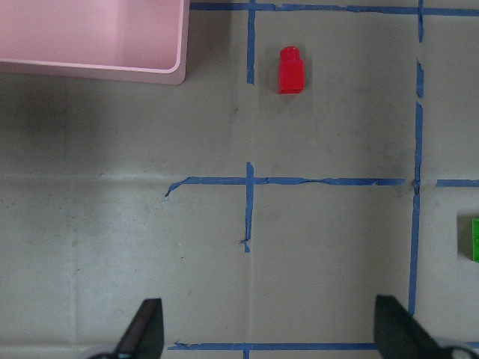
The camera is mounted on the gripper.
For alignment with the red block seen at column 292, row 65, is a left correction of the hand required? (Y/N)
N
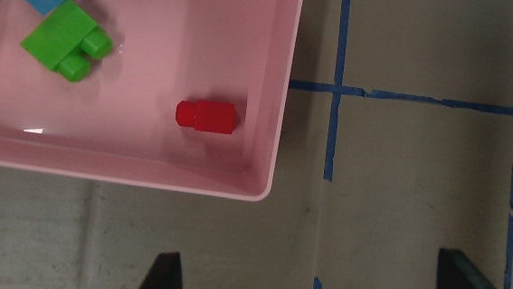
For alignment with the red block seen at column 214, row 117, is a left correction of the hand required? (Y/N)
Y
